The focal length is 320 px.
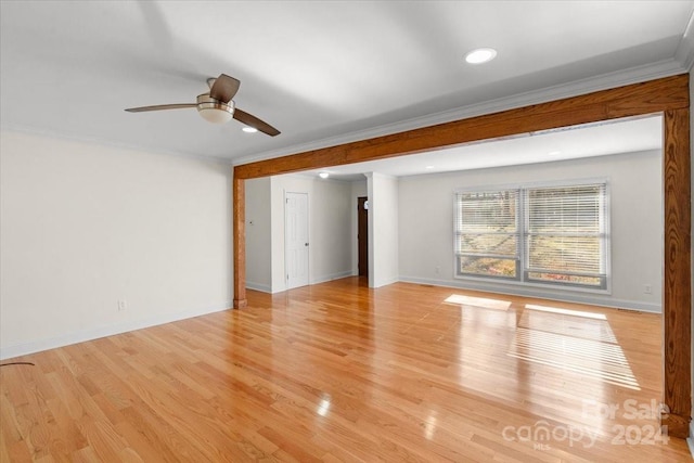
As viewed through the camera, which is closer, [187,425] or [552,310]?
[187,425]

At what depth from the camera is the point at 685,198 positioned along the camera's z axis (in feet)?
6.77

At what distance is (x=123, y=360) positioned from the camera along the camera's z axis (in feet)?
10.8

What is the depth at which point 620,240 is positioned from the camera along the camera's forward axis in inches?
201

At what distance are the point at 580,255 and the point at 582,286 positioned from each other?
20.7 inches

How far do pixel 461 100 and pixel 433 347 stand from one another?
2537 millimetres

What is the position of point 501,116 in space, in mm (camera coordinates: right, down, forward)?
(1339, -996, 2801)

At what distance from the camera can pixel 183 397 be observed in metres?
2.58

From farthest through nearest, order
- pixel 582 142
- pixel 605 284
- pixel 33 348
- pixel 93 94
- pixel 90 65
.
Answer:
pixel 605 284, pixel 582 142, pixel 33 348, pixel 93 94, pixel 90 65

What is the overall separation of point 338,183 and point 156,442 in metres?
6.44

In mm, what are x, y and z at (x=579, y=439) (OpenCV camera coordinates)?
(1489, 1333, 2068)

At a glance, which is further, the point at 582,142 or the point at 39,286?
the point at 582,142

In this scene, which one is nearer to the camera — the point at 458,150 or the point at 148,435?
the point at 148,435

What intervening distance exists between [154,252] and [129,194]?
82cm

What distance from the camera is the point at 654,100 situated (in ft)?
7.18

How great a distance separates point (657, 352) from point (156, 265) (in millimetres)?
6029

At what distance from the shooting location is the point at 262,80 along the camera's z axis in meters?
2.37

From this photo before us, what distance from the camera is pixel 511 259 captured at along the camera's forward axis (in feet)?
20.1

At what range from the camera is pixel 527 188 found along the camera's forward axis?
19.2 feet

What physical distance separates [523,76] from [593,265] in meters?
4.43

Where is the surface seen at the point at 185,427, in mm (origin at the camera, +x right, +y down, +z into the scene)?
(-1099, 1339, 2205)

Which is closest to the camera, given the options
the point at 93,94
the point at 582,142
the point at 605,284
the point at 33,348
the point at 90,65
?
the point at 90,65

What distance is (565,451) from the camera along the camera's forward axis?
1.95 meters
